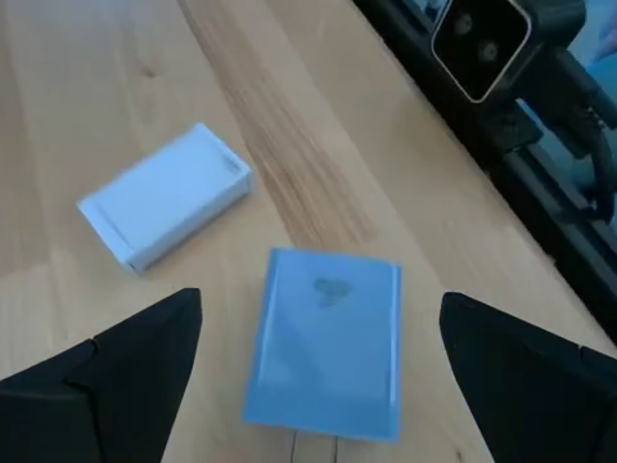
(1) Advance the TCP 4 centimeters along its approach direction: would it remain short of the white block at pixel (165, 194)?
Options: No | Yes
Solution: Yes
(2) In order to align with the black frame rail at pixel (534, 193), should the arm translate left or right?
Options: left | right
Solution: right
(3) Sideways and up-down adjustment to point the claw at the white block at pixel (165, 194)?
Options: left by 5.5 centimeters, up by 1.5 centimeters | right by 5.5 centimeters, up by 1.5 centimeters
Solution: left by 5.5 centimeters, up by 1.5 centimeters
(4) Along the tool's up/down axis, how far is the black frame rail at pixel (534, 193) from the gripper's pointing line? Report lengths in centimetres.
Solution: up by 1.2 centimeters
